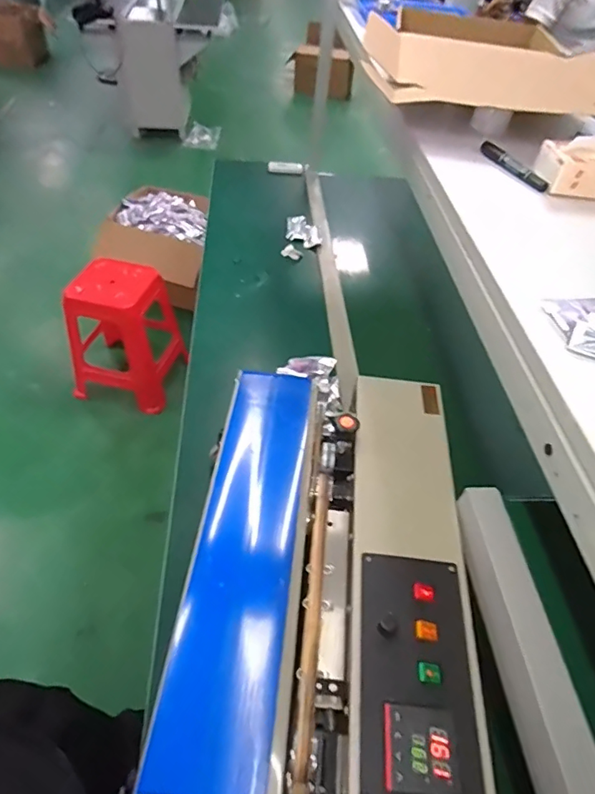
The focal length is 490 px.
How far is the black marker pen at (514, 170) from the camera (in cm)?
72.1
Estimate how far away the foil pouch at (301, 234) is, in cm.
156.4
